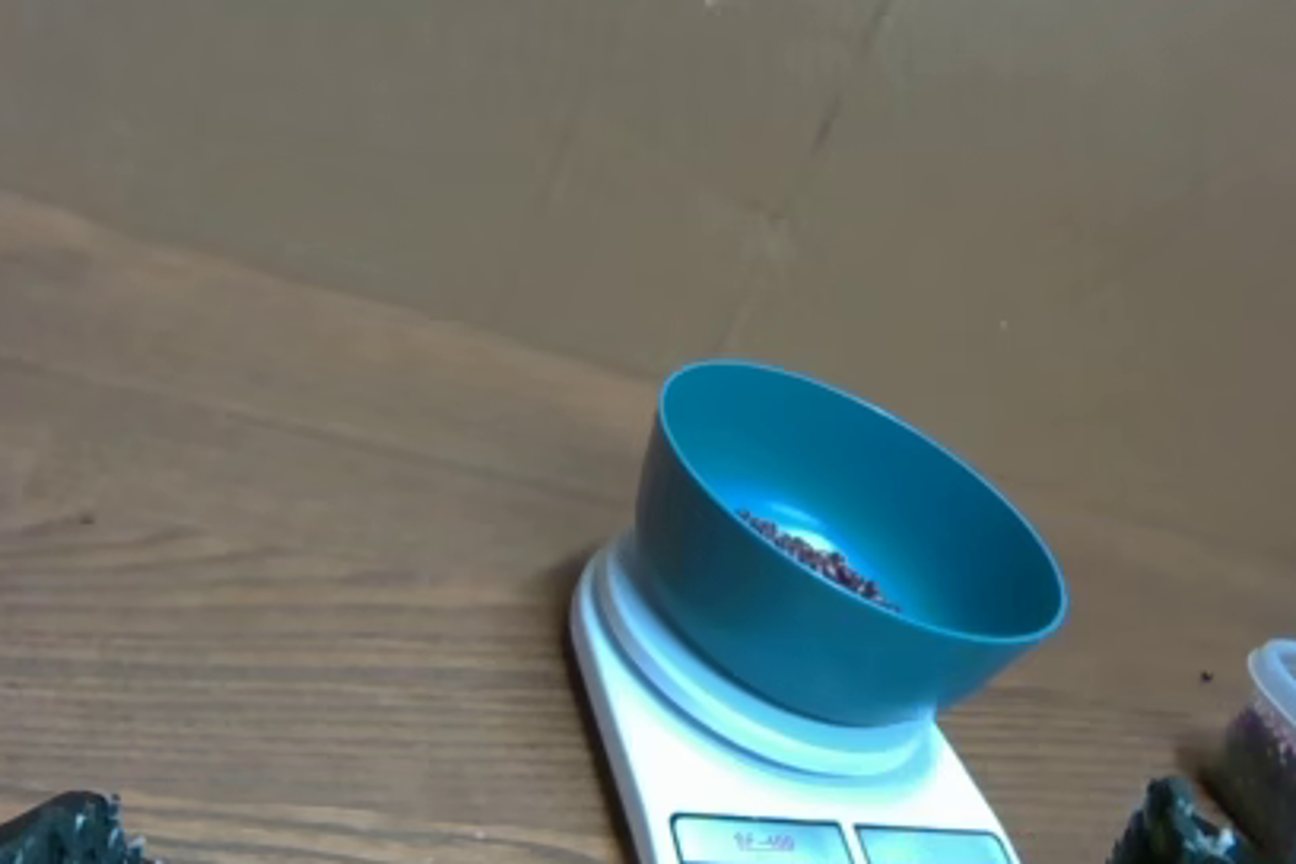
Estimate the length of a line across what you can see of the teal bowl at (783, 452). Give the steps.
Actual size ~ 13.7 cm
Edges: (648, 449), (1005, 663)
Size in the image = sqrt((1005 - 648)**2 + (663 - 449)**2) = 416 px
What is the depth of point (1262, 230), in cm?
73.7
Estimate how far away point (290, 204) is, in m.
0.567
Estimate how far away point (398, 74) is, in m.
0.544
